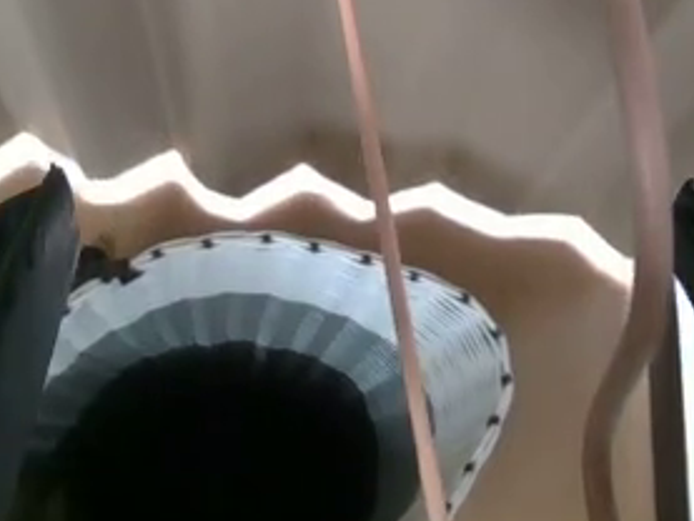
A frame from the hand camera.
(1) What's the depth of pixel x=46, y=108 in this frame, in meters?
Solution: Depth: 0.887 m.
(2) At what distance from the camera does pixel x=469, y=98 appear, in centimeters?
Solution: I'd estimate 89.4 cm.
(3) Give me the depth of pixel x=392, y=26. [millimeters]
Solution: Somewhere near 766 mm.
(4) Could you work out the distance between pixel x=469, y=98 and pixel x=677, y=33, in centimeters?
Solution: It's about 22.2 cm.
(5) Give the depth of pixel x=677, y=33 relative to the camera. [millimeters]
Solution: I'd say 753 mm.
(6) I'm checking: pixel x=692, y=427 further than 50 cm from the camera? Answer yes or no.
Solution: Yes
